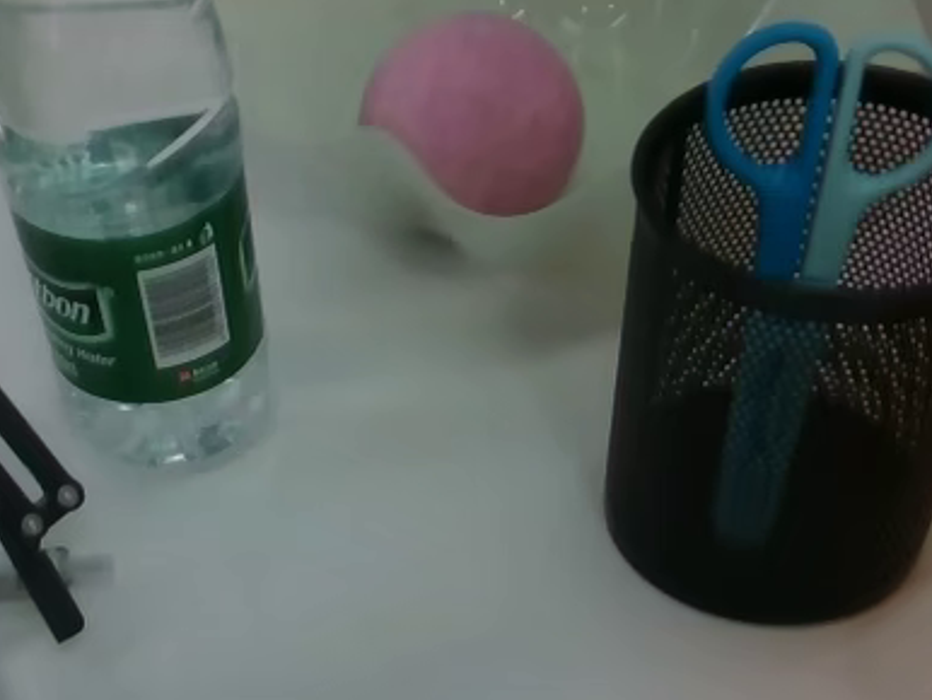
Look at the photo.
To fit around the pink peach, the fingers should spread 2.5 inches.
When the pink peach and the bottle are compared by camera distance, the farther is the pink peach.
